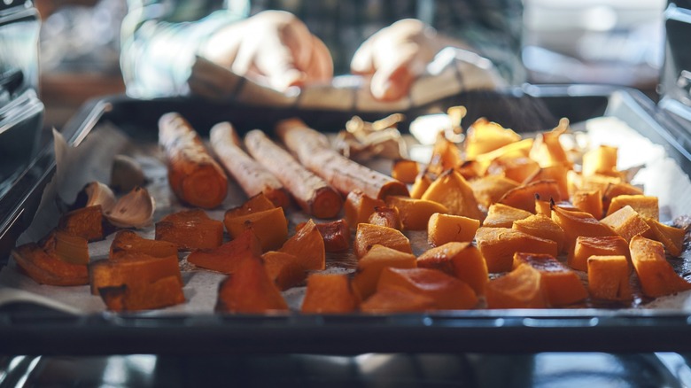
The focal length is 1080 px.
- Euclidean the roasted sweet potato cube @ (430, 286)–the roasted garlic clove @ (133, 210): 216 mm.
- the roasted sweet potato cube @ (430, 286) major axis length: 47 mm.
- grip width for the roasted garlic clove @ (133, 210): 21 mm.
